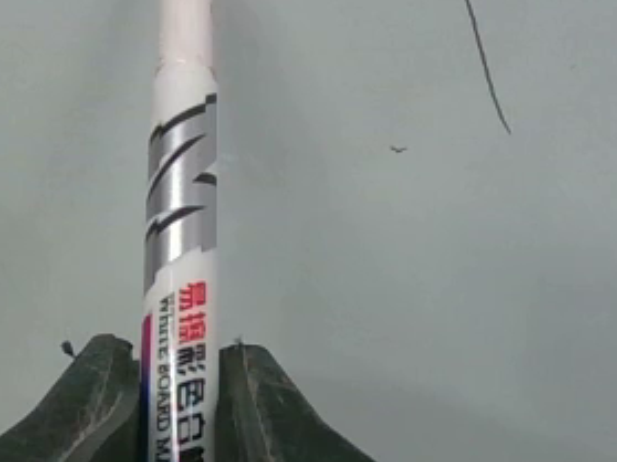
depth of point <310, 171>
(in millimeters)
Around 180 mm.
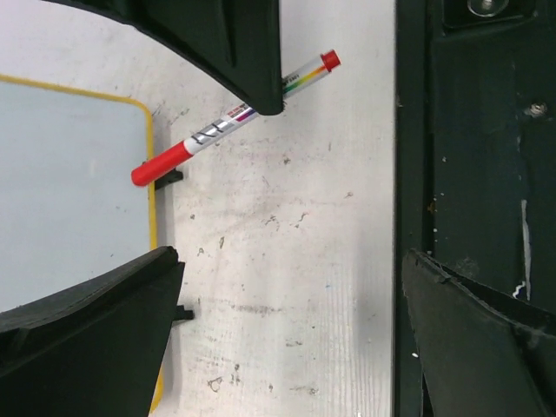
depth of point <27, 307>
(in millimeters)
Around 91 mm.
